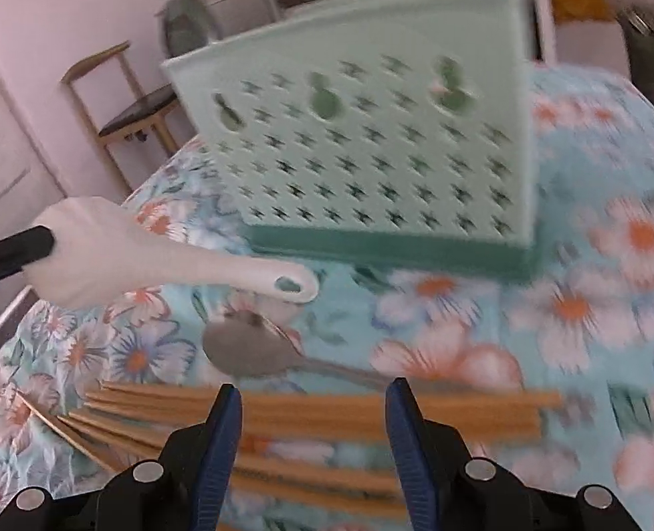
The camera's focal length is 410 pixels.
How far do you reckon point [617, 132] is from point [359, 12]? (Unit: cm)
24.0 centimetres
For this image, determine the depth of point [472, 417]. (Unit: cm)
14.7 centimetres
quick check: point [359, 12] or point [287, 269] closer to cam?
point [359, 12]
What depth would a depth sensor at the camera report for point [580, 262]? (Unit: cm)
18.8 centimetres
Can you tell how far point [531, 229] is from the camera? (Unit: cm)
18.5 centimetres
